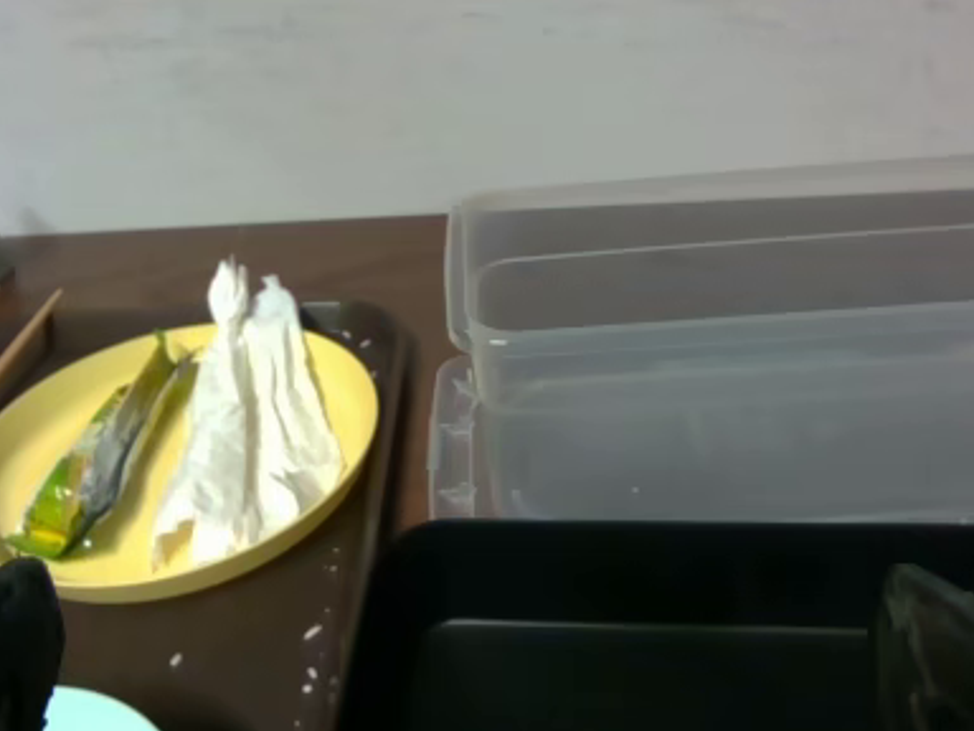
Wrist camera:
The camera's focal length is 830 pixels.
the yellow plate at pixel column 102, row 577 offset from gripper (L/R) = Left: 13.9 cm.
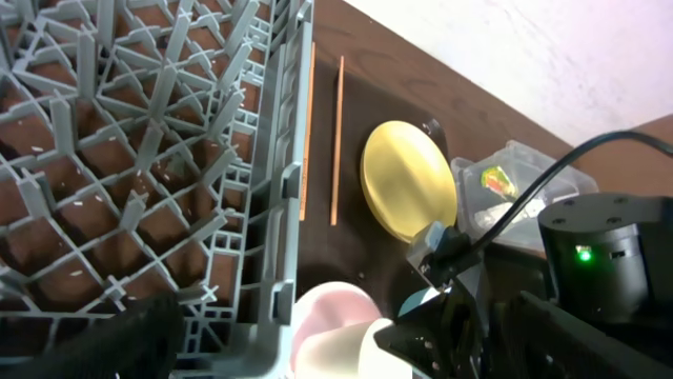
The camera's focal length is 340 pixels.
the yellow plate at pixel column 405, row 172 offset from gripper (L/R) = Right: 9.6 cm.
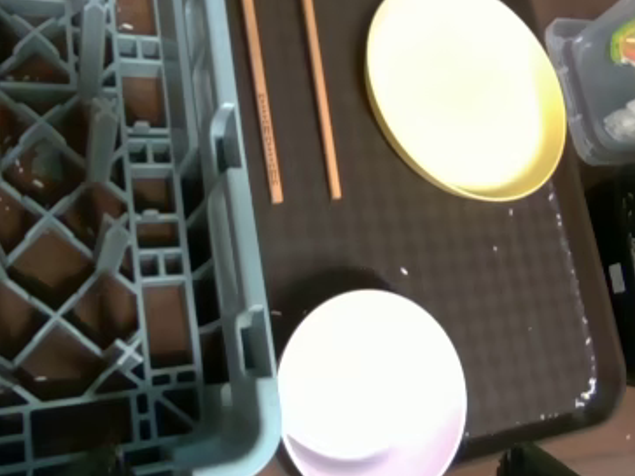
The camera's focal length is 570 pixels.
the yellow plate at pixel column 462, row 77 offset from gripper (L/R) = Right: 12.0 cm.
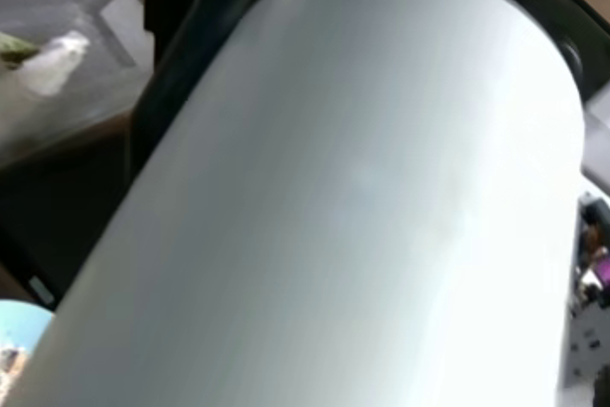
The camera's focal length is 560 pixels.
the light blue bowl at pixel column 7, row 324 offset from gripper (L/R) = Left: 23.6 cm.
